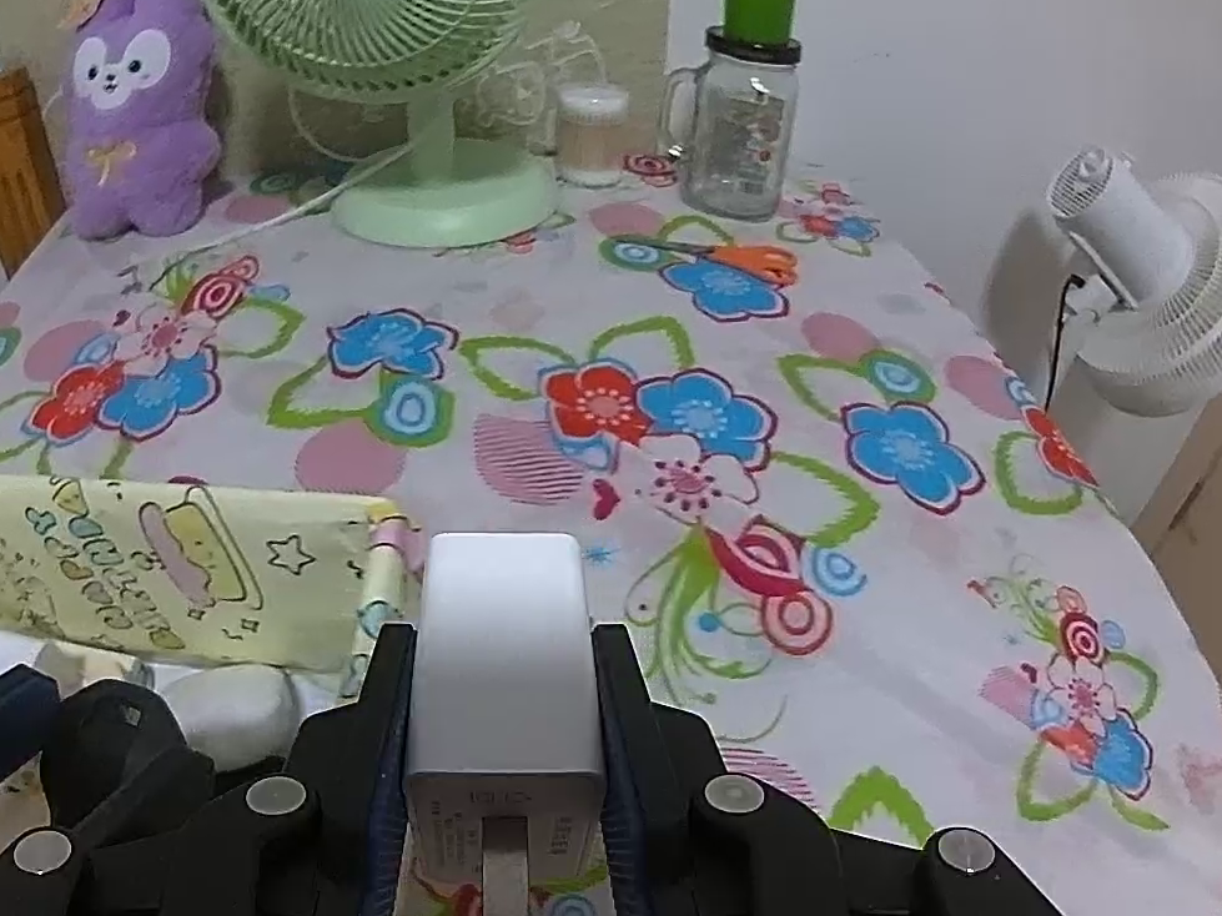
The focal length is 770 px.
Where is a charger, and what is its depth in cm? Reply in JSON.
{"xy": [503, 779], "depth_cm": 8.9}
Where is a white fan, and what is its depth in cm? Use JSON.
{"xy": [1147, 243], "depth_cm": 52.0}
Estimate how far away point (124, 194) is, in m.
0.513
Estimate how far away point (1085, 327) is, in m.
0.617
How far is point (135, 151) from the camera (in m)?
0.498
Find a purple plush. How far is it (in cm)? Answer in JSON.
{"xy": [142, 149], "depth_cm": 49.9}
